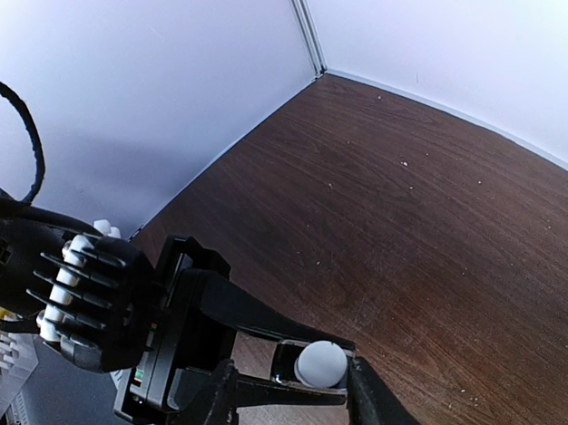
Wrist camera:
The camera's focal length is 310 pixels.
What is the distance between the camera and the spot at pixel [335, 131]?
Approx. 61.9 cm.
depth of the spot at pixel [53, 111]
Approx. 44.6 cm.
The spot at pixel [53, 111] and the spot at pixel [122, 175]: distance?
Approx. 21.5 cm.
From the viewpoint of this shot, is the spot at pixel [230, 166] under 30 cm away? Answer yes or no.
No.
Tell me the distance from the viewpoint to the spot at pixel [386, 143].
Approx. 55.7 cm.
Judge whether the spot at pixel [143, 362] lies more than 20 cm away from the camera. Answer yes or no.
No.
